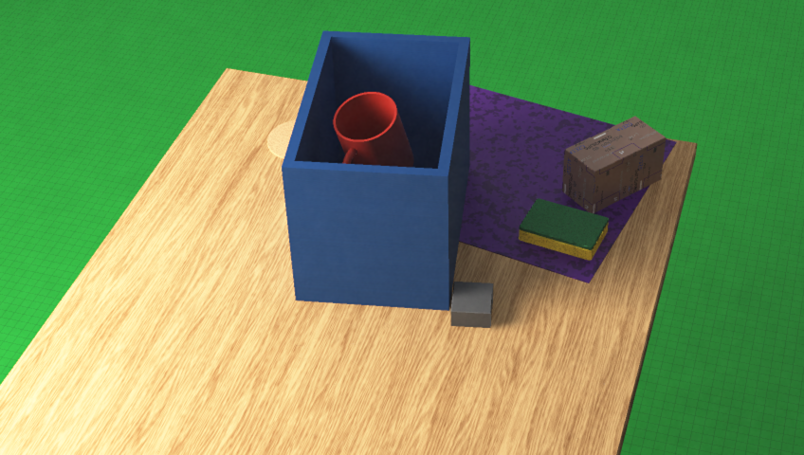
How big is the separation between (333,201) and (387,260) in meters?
0.110

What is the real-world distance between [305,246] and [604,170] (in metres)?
0.430

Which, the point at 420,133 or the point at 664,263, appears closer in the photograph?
the point at 664,263

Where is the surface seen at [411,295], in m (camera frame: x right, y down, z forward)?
(0.011, 0.086, 1.789)

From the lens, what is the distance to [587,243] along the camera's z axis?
185.2cm

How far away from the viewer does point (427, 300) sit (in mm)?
1791

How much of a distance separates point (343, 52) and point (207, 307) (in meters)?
0.393

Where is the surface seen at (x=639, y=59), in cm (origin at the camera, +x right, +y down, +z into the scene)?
(63.6, -45.1, 376.1)

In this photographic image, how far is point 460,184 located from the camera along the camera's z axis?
1.861m

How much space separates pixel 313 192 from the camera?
1.697 metres

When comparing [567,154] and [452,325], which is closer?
[452,325]

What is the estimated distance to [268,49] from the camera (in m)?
3.847

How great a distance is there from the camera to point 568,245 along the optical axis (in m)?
1.861

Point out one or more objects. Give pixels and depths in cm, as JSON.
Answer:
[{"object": "block", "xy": [471, 304], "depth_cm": 176.9}, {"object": "box", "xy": [612, 164], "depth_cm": 190.0}]

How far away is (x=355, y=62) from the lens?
191.3 centimetres

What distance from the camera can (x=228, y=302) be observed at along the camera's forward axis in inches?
71.79

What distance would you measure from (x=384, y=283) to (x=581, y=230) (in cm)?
28.5

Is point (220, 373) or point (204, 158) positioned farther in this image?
point (204, 158)
